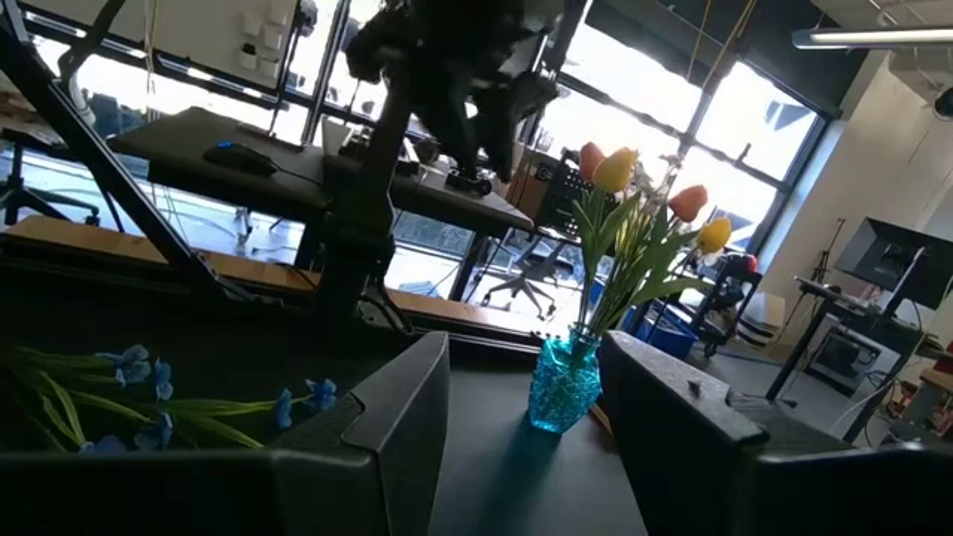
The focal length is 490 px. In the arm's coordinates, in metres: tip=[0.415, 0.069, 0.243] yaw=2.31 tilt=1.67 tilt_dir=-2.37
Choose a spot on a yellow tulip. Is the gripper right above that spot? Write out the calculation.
Yellow tulip: at (614, 171)
Where the gripper would land: below the image
Offset right in the image ≈ 0.104 m
Offset up in the image ≈ 0.386 m
Image right, in the arm's axes = (cos(yaw), sin(yaw)) = (cos(2.31), sin(2.31)) = (-0.674, 0.739)
Image up, in the arm's axes = (-sin(yaw), cos(yaw)) = (-0.739, -0.674)
Move = offset right × image right + offset up × image up = 0.104 × (-0.674, 0.739) + 0.386 × (-0.739, -0.674) = (-0.355, -0.183) m
Goal = tip + move = (0.415, 0.069) + (-0.355, -0.183) = (0.060, -0.114) m
Distance to move = √((-0.355)² + (-0.183)²) = 0.399 m
Lined up (within 0.02 m)? 0.399 ≥ 0.02, so no
